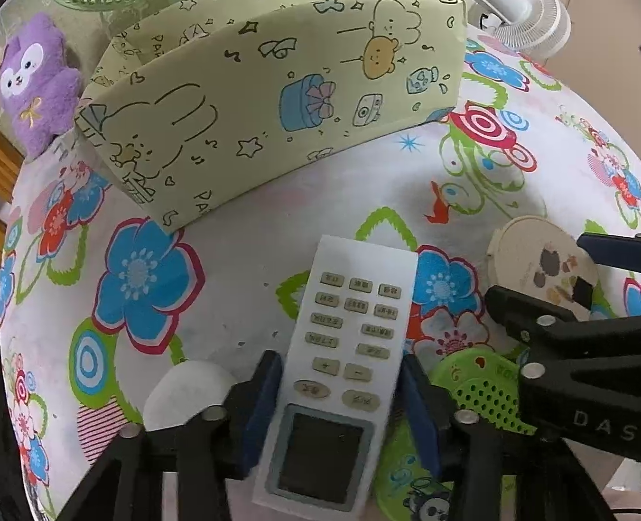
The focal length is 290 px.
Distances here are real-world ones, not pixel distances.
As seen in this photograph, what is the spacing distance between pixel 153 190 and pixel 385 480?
17.0 centimetres

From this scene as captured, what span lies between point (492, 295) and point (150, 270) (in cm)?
18.4

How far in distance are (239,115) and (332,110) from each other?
0.048 metres

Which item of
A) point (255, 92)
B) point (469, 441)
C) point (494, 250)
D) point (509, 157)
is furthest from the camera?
point (509, 157)

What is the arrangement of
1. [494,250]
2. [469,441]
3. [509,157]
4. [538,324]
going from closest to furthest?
[469,441] < [538,324] < [494,250] < [509,157]

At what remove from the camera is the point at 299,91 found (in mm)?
118

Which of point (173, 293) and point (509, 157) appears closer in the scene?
point (173, 293)

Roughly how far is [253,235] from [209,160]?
4.7 centimetres

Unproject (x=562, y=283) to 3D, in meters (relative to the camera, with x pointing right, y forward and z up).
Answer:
(0.131, 0.118, -0.009)

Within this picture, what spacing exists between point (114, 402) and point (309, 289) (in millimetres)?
133

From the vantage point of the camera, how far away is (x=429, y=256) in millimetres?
141

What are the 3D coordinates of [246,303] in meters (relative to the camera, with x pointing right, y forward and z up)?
(-0.036, 0.139, -0.021)

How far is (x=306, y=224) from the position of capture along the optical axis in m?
0.154

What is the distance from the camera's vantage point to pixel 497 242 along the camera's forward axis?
0.132 m

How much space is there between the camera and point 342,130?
0.152m

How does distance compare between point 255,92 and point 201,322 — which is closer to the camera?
point 255,92

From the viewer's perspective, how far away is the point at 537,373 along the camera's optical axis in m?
0.061

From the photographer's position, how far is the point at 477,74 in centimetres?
21.6

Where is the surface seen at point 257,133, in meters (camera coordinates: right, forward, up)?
(-0.031, 0.129, 0.062)

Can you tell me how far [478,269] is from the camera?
13.6 cm

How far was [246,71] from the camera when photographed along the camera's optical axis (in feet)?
0.318

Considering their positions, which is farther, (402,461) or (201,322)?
(201,322)

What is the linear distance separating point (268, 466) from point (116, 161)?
0.140 metres
